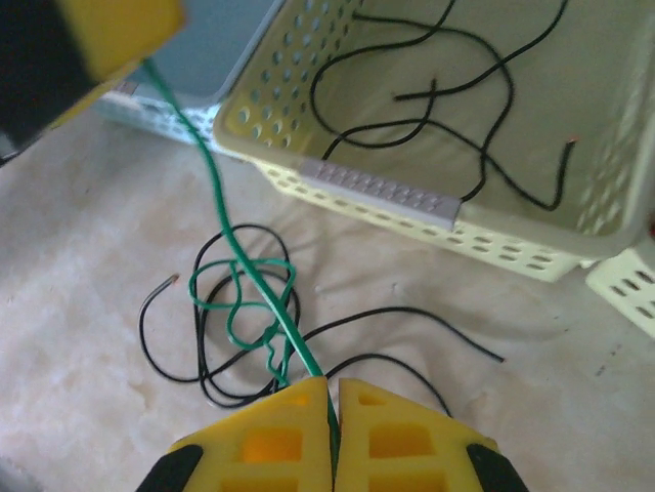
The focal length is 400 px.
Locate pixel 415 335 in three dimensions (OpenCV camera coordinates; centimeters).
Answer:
(5.2, 5.1, 23.9)

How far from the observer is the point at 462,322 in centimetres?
23.5

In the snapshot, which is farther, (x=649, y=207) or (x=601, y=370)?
(x=601, y=370)

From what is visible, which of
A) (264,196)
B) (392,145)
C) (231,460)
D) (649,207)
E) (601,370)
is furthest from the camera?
(264,196)

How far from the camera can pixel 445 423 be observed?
7.0 centimetres

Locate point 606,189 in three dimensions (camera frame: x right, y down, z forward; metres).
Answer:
(0.139, -0.030, 0.198)

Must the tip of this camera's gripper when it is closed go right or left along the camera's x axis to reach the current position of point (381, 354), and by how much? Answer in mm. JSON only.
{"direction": "right", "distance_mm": 31}

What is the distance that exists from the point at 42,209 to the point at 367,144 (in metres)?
0.29

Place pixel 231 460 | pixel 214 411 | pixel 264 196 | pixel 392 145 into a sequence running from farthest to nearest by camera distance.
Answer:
pixel 264 196
pixel 392 145
pixel 214 411
pixel 231 460

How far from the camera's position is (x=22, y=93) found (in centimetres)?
10.8

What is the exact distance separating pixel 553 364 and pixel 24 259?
0.40 metres

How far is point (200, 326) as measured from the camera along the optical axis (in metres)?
0.27

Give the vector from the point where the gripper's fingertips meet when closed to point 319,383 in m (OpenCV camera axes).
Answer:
(-0.002, -0.006, -0.005)

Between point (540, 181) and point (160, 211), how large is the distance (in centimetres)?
27.4

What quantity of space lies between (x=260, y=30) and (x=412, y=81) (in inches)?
4.71

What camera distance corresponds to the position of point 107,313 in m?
0.30

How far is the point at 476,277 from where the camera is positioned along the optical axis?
24.2 cm

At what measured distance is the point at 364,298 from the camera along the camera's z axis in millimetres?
254

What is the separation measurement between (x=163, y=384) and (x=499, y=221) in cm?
23.1

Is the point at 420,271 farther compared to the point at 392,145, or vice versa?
the point at 392,145

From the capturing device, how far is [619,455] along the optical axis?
19.6cm

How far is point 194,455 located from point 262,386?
19.8 cm

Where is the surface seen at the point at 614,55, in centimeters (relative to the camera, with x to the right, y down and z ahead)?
(19.0, -12.9, 26.4)

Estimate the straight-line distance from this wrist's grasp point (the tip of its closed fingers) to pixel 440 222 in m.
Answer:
0.11

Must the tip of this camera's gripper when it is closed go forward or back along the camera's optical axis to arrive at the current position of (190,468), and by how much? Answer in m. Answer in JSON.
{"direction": "back", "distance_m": 0.035}

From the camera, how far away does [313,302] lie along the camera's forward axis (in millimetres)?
261

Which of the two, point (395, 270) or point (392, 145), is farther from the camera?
point (392, 145)
